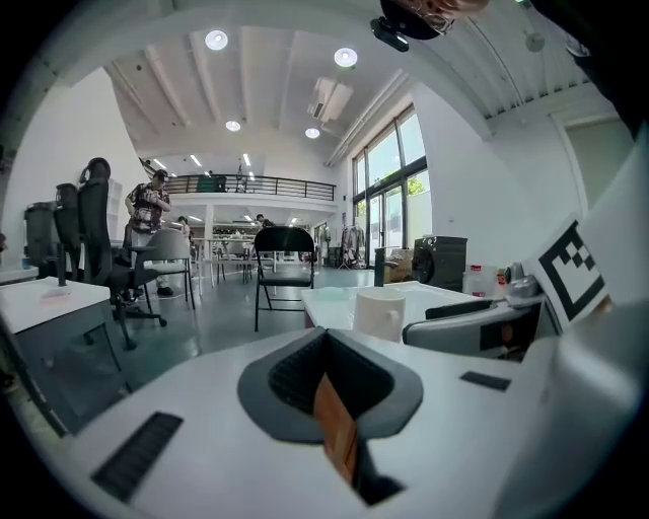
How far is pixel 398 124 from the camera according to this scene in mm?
3135

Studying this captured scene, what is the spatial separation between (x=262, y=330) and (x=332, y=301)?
2.854ft

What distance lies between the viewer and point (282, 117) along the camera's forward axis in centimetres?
417.5

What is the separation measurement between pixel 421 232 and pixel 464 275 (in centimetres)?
189.4

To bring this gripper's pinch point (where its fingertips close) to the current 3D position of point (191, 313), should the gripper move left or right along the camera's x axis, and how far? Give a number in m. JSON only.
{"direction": "left", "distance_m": 1.271}

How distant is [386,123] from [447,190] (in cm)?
317.4

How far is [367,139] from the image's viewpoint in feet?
14.120

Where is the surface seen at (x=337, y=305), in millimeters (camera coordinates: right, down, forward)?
(38, 144, 436)

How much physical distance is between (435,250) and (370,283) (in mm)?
1433

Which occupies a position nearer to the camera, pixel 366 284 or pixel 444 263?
pixel 444 263

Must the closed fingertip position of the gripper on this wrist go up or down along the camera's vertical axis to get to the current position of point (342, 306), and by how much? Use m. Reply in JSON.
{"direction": "down", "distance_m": 0.091}

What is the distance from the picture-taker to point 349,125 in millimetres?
4436

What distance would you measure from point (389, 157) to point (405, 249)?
2.837 m

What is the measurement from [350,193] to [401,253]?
3612 millimetres

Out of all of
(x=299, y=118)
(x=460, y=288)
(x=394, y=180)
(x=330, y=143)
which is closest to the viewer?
(x=460, y=288)

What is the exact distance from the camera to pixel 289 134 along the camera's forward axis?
5.233m

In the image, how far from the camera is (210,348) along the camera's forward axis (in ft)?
2.455

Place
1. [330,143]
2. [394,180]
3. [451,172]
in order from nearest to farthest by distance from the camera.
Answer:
[451,172] → [394,180] → [330,143]

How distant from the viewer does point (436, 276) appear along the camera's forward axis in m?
1.573

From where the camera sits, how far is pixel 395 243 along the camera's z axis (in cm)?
371.4

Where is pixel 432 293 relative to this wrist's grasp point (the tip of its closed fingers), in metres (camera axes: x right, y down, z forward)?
(0.447, 0.101, 0.448)

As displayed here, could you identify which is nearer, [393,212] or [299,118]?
[393,212]

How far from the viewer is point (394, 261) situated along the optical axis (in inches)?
107.68

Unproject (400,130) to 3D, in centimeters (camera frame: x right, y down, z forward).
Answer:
(202.7, -339.3, 315.8)

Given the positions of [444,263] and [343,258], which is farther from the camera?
[343,258]

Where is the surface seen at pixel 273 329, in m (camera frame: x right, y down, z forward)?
(-0.391, 0.564, 1.081)

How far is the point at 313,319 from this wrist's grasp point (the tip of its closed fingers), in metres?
0.258
